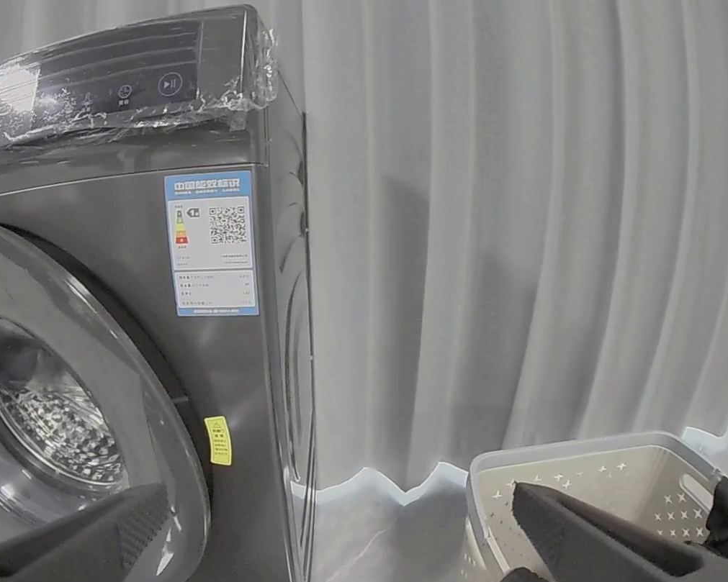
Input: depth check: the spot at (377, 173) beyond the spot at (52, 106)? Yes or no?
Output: yes
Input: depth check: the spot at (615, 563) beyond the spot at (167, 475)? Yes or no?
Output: no
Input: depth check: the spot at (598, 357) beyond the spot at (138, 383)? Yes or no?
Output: yes
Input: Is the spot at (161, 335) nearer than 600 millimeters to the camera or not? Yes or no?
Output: yes
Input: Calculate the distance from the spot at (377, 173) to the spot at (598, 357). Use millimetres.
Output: It's about 619 millimeters.
